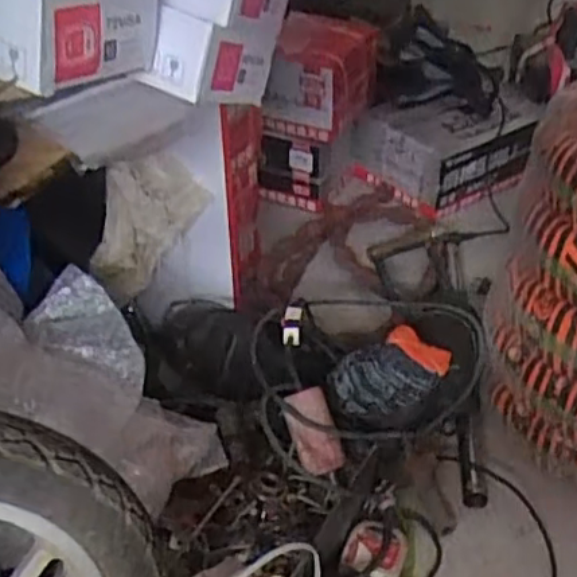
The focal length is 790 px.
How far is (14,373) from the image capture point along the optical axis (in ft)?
2.116

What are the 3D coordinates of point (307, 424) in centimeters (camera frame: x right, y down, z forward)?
(2.0, 14.3, 82.3)

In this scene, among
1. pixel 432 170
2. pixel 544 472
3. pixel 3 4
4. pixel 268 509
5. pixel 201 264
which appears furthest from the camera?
pixel 432 170

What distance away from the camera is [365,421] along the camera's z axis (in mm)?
893

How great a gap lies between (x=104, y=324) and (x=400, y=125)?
0.843 metres

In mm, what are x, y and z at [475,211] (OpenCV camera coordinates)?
(345, -141, 1447)

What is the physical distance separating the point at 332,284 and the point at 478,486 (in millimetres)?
453

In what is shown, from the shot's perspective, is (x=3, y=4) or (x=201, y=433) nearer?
(x=3, y=4)

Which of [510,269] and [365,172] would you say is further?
[365,172]

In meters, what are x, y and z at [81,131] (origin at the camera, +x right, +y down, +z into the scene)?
(-0.168, -0.127, 0.695)

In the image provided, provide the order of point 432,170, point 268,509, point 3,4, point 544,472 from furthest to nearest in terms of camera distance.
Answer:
point 432,170 > point 544,472 > point 268,509 > point 3,4

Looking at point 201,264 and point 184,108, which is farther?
point 201,264

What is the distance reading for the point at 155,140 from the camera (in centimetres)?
72.3

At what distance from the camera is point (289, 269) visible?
131.5cm

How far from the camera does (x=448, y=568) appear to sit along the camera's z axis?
820 mm

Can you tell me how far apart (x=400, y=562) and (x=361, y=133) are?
31.33 inches

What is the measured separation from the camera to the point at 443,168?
1390mm

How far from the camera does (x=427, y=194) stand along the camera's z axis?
1394 millimetres

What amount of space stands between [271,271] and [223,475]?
53.0 centimetres

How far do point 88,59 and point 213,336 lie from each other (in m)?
0.434

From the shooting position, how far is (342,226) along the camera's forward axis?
54.46 inches

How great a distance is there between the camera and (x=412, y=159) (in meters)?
1.439

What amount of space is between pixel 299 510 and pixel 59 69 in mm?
480
